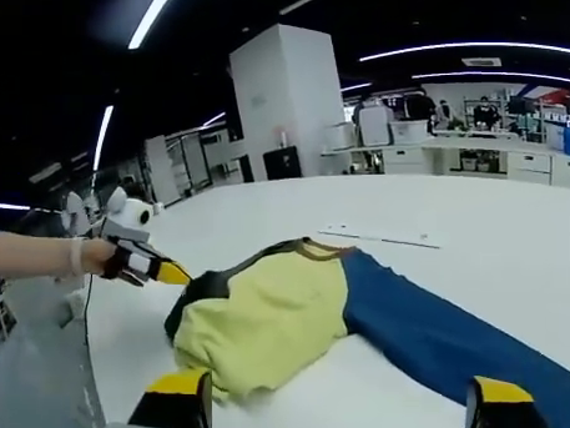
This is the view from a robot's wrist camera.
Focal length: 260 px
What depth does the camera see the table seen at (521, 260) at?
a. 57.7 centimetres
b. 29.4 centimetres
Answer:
b.
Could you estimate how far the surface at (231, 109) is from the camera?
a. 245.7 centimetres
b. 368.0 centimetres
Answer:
b.
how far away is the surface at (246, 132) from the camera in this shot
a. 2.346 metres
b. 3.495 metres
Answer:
b.
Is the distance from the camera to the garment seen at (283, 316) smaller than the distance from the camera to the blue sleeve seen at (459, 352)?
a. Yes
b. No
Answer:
b.
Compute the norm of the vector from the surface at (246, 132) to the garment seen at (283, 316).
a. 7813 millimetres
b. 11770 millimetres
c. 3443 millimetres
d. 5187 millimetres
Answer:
c.
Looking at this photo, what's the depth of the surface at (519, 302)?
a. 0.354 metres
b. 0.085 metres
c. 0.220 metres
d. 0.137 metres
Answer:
c.
